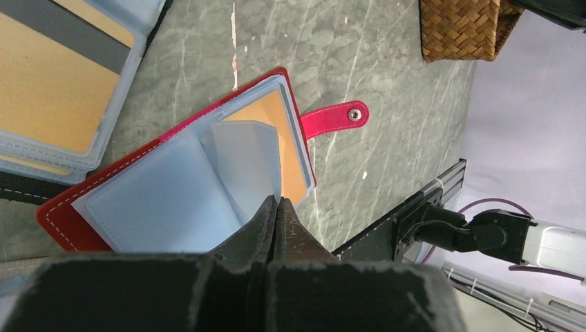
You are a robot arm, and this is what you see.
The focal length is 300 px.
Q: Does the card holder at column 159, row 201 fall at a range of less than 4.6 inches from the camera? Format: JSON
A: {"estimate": false}
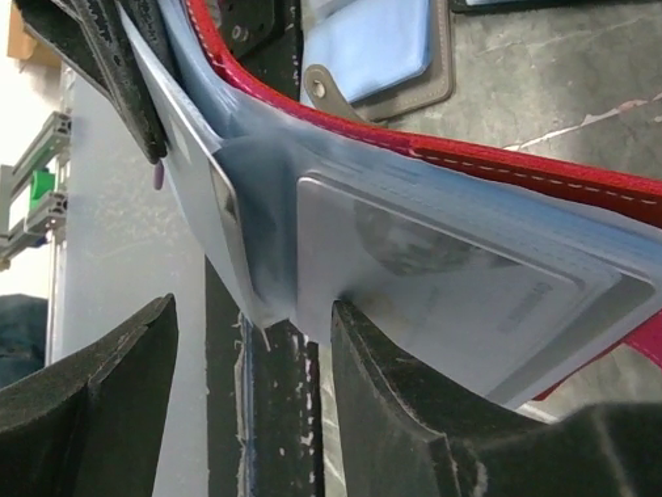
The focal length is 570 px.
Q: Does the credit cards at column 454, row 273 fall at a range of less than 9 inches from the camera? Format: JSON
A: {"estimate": true}
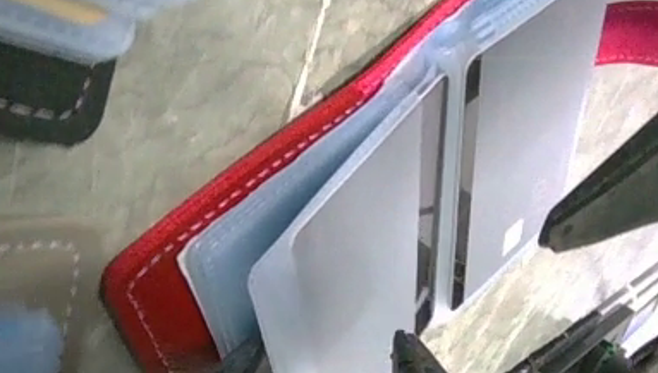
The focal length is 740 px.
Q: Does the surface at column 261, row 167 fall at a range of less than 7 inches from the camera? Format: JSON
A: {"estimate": true}
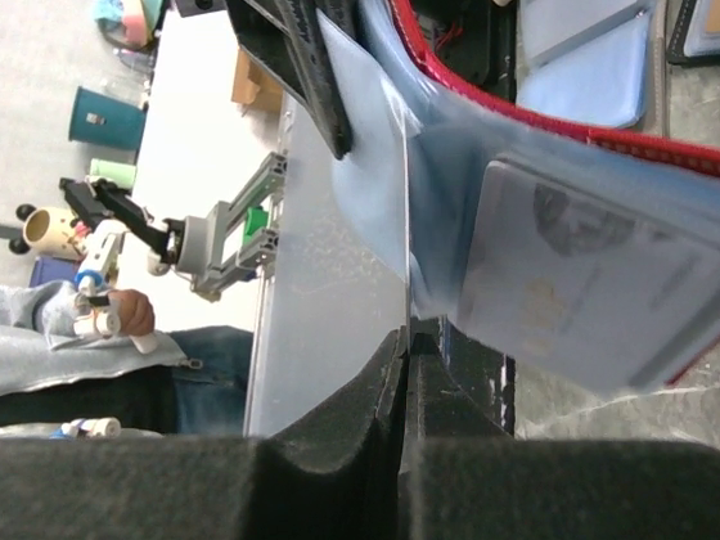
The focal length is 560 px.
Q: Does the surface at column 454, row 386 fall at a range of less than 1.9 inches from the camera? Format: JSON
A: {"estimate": false}
